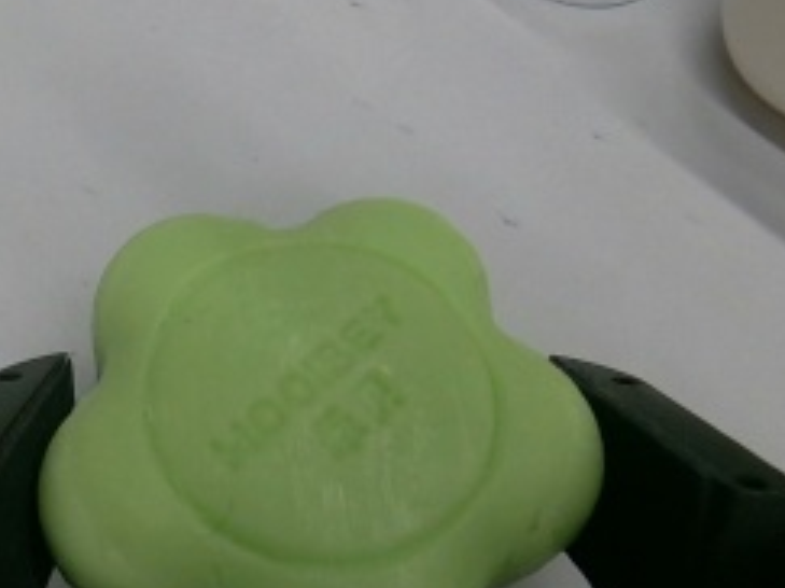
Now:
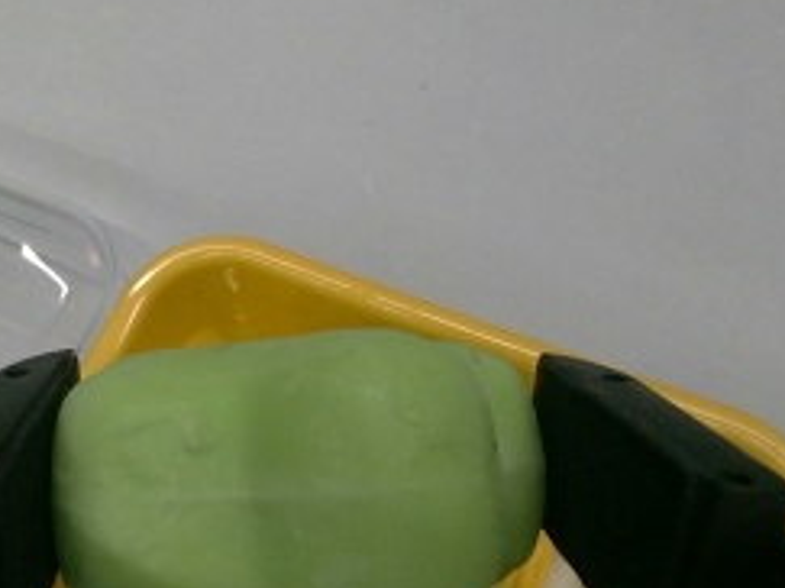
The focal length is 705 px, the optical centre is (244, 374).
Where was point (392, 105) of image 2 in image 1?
out of view
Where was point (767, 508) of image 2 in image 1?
on the gripper
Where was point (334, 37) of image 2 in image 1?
out of view
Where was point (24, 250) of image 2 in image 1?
out of view
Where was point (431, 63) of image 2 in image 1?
out of view
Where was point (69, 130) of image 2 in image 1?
out of view
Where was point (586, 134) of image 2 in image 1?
out of view
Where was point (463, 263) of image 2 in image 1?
out of view
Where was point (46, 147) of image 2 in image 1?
out of view
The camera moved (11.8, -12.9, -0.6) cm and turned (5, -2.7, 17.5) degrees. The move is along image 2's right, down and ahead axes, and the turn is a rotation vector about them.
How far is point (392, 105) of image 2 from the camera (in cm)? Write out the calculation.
Same point in image 1: out of view, so can't triangulate
Estimated depth ≈ 19.1 cm
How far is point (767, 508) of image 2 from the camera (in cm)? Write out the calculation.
Same point in image 1: it moves with the camera, so can't triangulate
Estimated depth ≈ 6.6 cm
